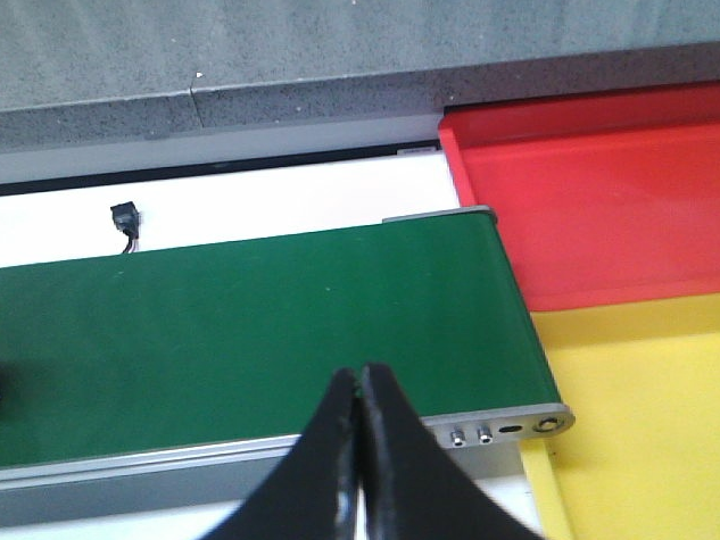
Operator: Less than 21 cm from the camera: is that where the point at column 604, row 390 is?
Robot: No.
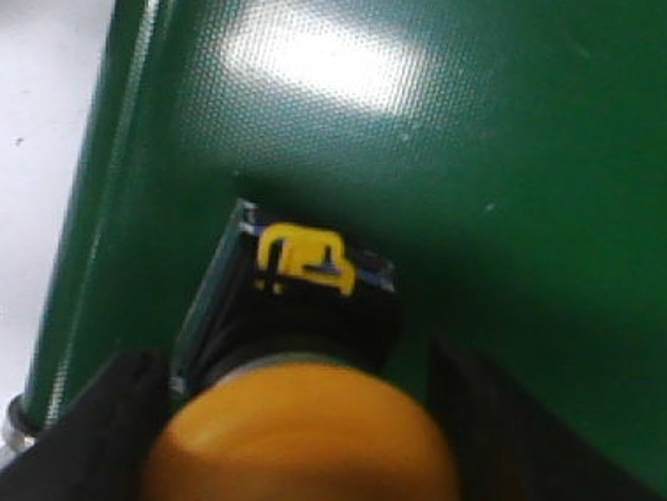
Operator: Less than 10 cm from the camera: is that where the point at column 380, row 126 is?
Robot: No.
